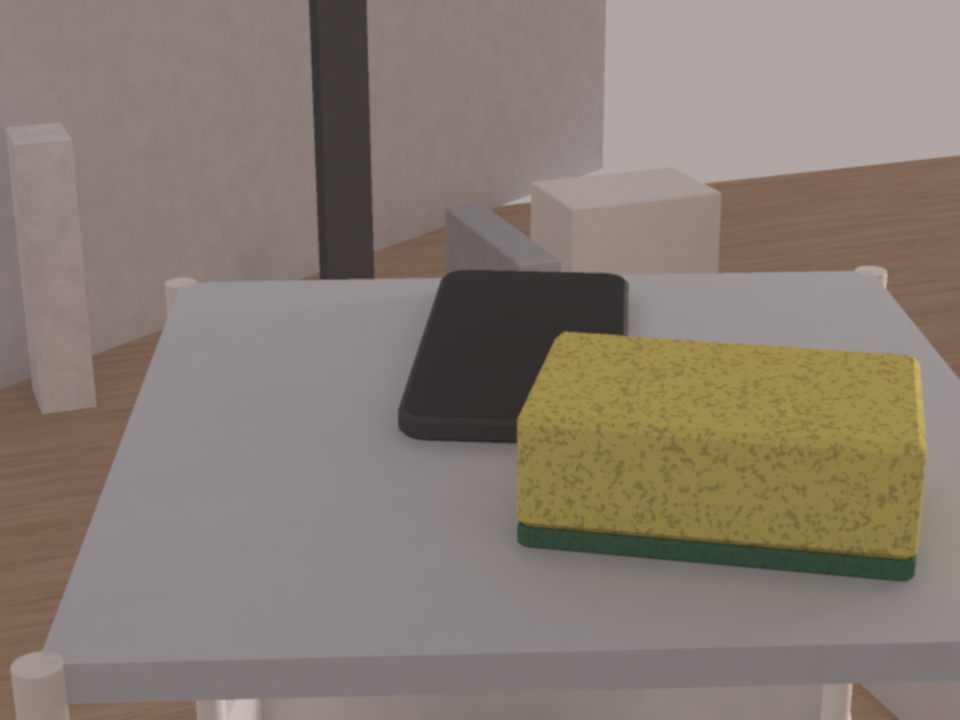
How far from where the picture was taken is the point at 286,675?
414 millimetres

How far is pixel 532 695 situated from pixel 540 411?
0.671m

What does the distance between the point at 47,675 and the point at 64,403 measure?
393.5 cm

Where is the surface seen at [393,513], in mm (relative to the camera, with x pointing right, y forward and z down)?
(-24, 485, 43)

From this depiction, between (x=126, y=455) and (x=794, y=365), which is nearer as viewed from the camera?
(x=794, y=365)

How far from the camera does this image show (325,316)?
2.094 ft

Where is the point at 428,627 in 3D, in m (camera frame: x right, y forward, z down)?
(-0.013, 0.426, 0.066)

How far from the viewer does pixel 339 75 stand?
2.627 m

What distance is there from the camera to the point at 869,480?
1.436ft

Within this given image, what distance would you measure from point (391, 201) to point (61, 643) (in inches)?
199.69

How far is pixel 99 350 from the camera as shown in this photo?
4624mm

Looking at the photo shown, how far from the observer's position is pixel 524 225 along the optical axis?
5.707m

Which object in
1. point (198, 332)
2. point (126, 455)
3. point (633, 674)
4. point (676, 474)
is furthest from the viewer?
point (198, 332)

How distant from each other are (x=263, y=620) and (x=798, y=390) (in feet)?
0.511

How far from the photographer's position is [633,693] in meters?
1.086

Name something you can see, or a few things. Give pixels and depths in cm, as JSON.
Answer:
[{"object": "sponge", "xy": [724, 455], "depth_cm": 44.3}]

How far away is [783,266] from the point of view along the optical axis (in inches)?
208.25

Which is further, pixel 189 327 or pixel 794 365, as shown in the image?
pixel 189 327
